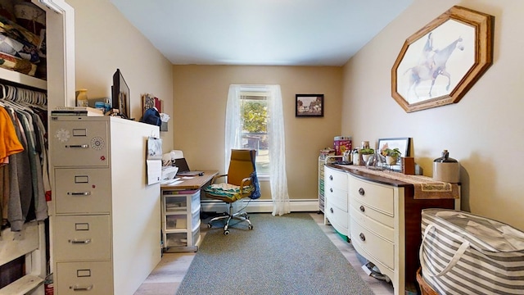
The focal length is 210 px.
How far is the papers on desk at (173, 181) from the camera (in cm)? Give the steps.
Edges: (160, 184), (182, 180)
Physical size ≈ 25.3 cm
Apparent size = √((182 - 160)² + (184 - 180)²) = 22 px
Distance from the camera = focal length × physical size / apparent size = 210 × 25.3 / 22 = 241.5 cm
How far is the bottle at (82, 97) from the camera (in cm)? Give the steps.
Edges: (82, 89), (82, 106)
Physical size ≈ 12.9 cm
Apparent size = 106 - 89 = 17 px
Distance from the camera = focal length × physical size / apparent size = 210 × 12.9 / 17 = 159.4 cm
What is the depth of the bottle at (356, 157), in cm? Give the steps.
Edges: (356, 146), (357, 165)
Physical size ≈ 23.2 cm
Apparent size = √((357 - 356)² + (165 - 146)²) = 19 px
Distance from the camera = focal length × physical size / apparent size = 210 × 23.2 / 19 = 256.4 cm
